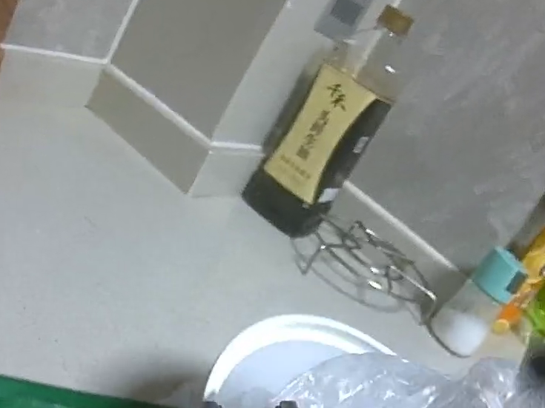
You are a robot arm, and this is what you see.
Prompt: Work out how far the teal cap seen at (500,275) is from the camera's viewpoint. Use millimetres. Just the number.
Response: 513

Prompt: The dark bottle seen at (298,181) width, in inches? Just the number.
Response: 3.0

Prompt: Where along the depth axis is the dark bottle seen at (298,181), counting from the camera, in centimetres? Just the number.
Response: 56.5

